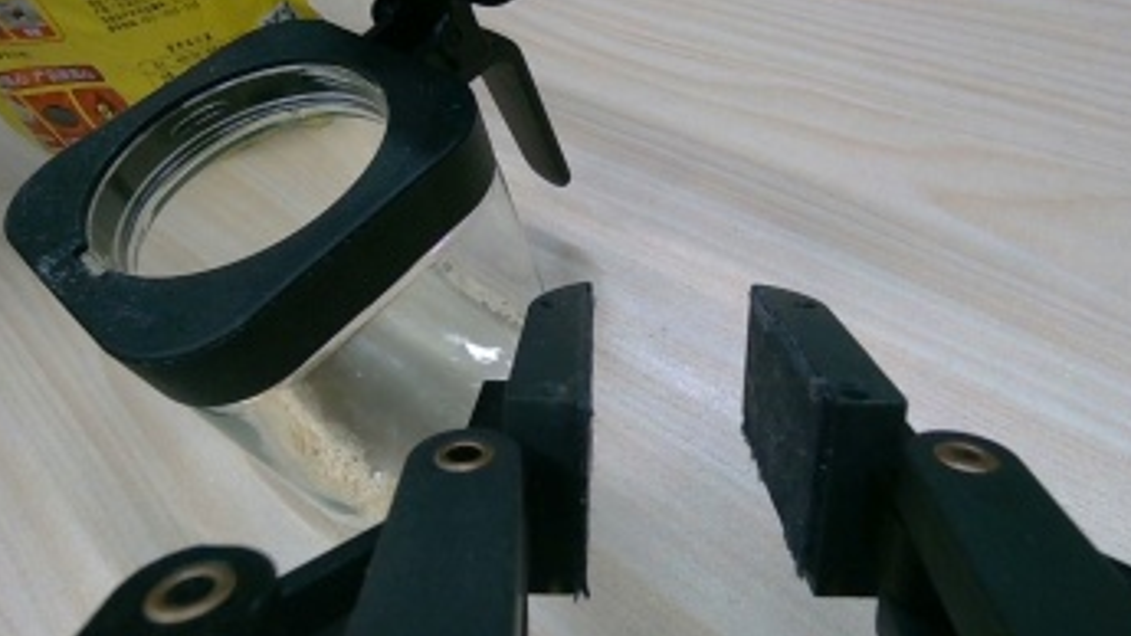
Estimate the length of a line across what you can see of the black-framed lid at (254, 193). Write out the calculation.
Actual span ≈ 7.3 cm
Endpoints: (93, 335), (409, 58)
Span in pixels = √((409 − 93)² + (335 − 58)²) = 420 px
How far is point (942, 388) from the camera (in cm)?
16.9
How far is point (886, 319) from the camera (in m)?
0.183
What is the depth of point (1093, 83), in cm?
22.2
